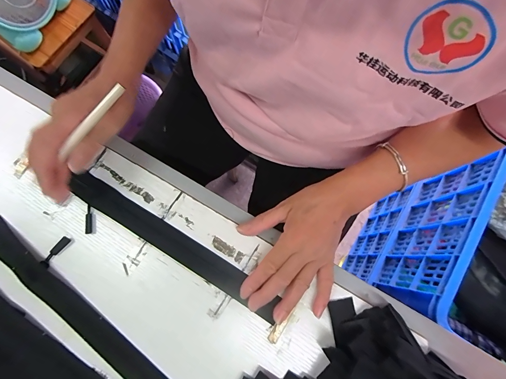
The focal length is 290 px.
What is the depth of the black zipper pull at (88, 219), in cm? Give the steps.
Endpoints: (88, 205), (88, 234)
True size ~ 3.5 cm
Size in the image = 234 - 205 = 29 px
Distance = focal length * true size / size in the image = 290 * 3.5 / 29 = 35.0 cm
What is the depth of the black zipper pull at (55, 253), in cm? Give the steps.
Endpoints: (68, 237), (43, 266)
True size ~ 4.5 cm
Size in the image = sqrt((68 - 43)**2 + (266 - 237)**2) = 38 px
Distance = focal length * true size / size in the image = 290 * 4.5 / 38 = 34.3 cm
